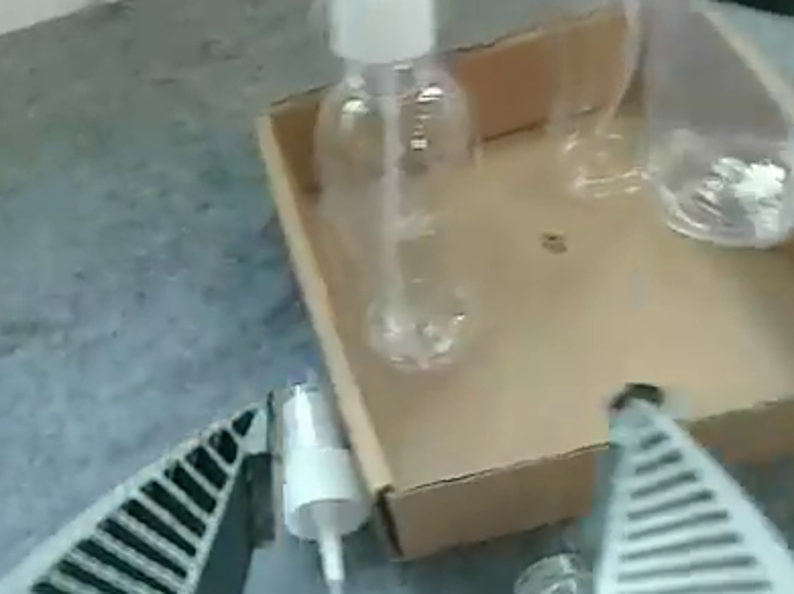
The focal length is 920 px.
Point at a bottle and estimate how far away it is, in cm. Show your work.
Location: (395, 137)
Edge pixels: (320, 110), (467, 110)
Apparent size = 467 − 320 = 147 px
True size ≈ 3.6 cm
Distance from the camera = focal length × true size ÷ apparent size = 920 × 3.6 ÷ 147 = 22.5 cm
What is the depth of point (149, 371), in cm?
30.4
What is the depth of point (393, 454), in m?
0.27
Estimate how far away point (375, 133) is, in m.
0.22
